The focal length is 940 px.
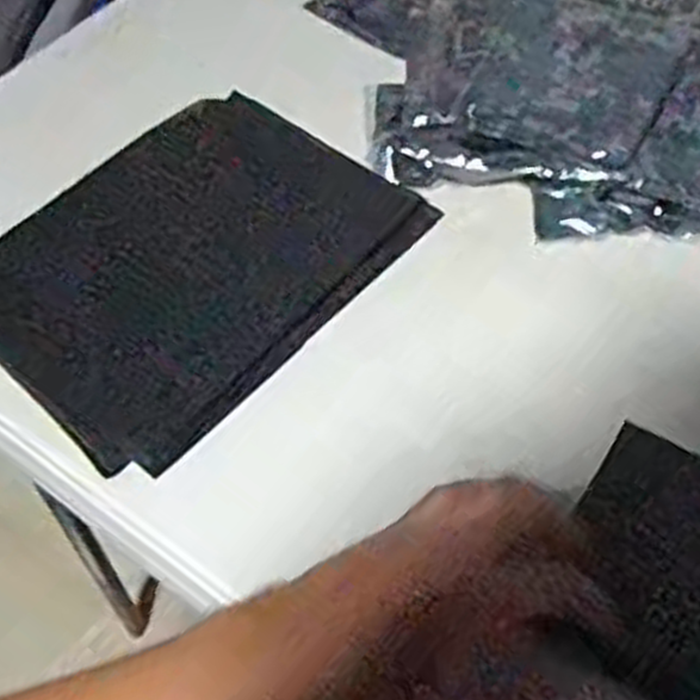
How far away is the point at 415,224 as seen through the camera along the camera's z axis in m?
0.621

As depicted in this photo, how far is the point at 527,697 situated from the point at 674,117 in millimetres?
377

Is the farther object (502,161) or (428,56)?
(428,56)

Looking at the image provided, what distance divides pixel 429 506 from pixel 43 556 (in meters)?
1.528

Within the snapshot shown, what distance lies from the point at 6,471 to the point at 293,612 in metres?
1.469

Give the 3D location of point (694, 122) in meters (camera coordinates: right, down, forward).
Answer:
(0.226, -0.150, 0.612)

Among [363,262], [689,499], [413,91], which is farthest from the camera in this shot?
[413,91]

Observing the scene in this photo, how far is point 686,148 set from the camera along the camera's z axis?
608 millimetres

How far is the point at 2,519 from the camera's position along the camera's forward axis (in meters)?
1.787

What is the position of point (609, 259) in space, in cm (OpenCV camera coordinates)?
(17.2, -6.0, 61.7)

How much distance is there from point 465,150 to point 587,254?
10.6 centimetres

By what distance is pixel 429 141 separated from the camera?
2.085 feet

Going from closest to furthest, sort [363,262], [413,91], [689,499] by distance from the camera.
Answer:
[689,499] → [363,262] → [413,91]

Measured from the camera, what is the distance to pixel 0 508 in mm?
1780

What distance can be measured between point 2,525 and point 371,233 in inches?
55.92

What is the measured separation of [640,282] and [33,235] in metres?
0.401

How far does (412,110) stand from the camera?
665 mm

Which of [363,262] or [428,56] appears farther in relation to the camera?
[428,56]

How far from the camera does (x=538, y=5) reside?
678 millimetres

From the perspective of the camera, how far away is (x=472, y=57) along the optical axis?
0.659 metres

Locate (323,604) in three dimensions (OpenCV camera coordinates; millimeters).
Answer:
(-12, 117, 435)

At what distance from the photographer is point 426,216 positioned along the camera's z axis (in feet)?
2.044
